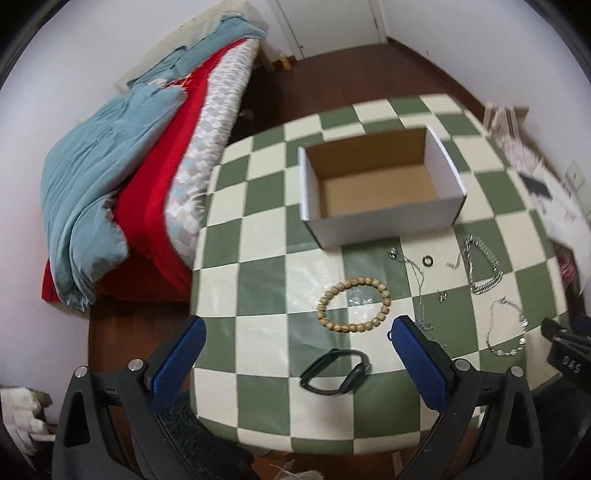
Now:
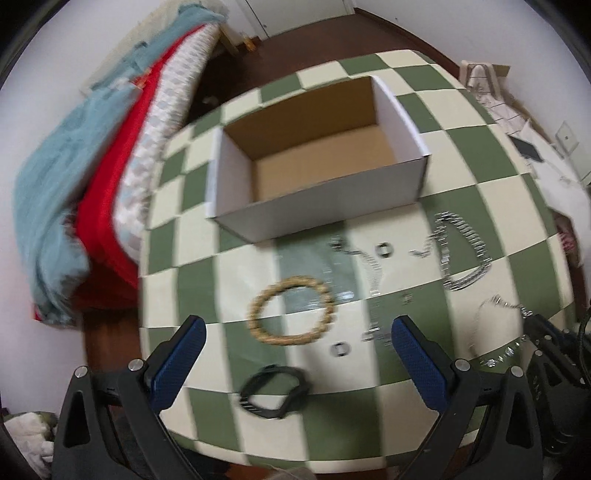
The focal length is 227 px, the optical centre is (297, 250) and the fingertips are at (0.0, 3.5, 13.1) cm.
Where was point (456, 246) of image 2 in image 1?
[478, 261]
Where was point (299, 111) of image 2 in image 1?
[367, 146]
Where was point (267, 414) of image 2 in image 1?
[327, 394]
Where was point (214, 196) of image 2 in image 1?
[305, 204]
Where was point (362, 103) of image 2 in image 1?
[415, 147]
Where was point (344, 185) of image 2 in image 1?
[401, 211]
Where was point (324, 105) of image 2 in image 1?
[387, 144]
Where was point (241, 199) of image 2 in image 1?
[316, 210]
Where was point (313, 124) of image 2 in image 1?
[375, 158]
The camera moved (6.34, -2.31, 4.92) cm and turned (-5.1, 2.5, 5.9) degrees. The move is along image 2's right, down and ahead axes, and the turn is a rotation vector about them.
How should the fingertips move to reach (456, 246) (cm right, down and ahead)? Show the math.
In image 1: (478, 261)
Lens distortion: too large to triangulate
Estimated depth ≈ 16.5 cm
Right of the camera ≈ 14.1 cm
Down from the camera ≈ -0.4 cm
Offset = (right, down, depth) - fingertips = (14.1, -0.4, 16.5) - (0.0, 3.5, 13.1) = (14.1, -3.9, 3.4) cm
If I closed now, would that point be between the fingertips? no
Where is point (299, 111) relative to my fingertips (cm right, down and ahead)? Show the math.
In image 1: (367, 146)
Lens distortion: too large to triangulate
Estimated depth ≈ 20.4 cm
Right of the camera ≈ 0.2 cm
Down from the camera ≈ -14.5 cm
Offset = (right, down, depth) - fingertips = (0.2, -14.5, 20.4) - (0.0, 3.5, 13.1) = (0.2, -18.0, 7.3) cm
If I closed now, would that point be between the fingertips? no
